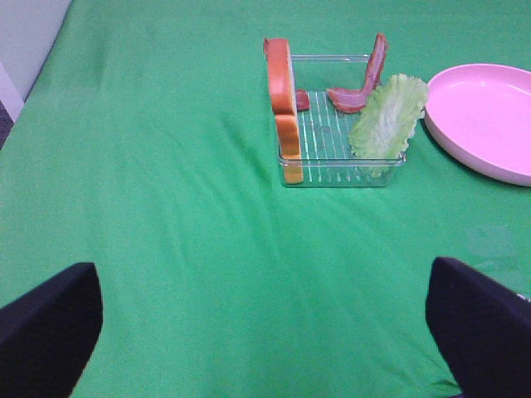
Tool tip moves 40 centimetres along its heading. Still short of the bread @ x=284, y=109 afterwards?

no

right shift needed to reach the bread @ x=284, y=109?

yes

